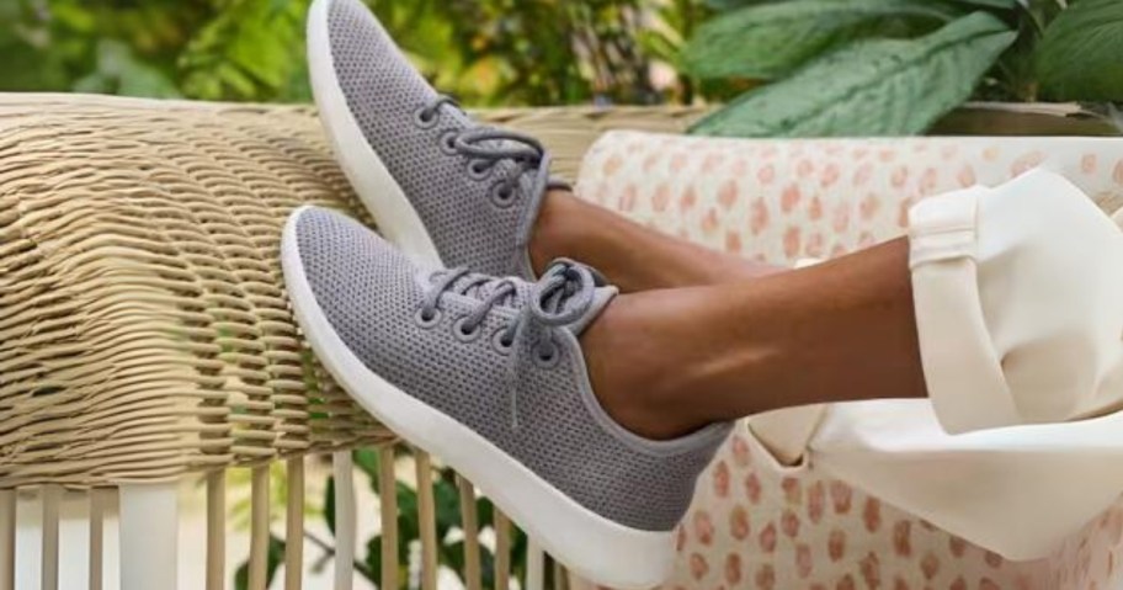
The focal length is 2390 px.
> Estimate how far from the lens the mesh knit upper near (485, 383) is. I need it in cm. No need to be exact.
122 centimetres
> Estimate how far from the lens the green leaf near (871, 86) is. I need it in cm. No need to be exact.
155 centimetres
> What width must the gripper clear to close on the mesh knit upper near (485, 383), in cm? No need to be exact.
8 centimetres
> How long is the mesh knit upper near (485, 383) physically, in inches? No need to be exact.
10 inches
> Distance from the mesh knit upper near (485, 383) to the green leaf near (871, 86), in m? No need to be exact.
0.45 metres
